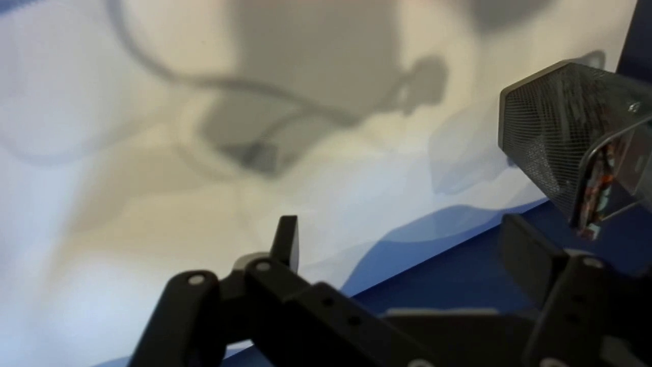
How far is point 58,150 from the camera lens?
227 mm

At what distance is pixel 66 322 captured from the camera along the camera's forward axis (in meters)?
0.308

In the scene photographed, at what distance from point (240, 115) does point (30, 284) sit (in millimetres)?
202

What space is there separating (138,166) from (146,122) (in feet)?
0.111

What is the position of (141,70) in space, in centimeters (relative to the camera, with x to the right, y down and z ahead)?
(-10.8, -6.7, 21.7)

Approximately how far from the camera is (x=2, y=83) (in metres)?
0.198

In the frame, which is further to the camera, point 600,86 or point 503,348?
point 600,86

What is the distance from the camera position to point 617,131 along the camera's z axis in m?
0.237

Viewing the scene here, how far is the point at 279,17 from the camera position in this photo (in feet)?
0.738

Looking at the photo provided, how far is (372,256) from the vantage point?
395 mm

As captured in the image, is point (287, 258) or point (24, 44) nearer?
point (287, 258)

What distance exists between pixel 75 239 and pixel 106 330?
10.8 centimetres

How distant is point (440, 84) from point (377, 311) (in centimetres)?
25.1

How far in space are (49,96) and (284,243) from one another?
175 mm

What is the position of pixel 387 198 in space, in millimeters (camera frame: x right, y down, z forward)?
(56, 12, 350)

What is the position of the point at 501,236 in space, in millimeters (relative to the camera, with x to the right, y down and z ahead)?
(73, 22, 158)

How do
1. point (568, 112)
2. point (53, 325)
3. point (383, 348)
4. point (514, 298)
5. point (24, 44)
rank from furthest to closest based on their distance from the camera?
point (514, 298) → point (53, 325) → point (568, 112) → point (24, 44) → point (383, 348)

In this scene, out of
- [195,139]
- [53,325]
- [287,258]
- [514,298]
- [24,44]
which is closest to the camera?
[287,258]

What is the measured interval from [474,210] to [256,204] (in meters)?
0.246

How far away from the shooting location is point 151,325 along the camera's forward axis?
0.090 metres

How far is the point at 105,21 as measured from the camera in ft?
0.648

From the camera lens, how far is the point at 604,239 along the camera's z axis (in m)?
0.406
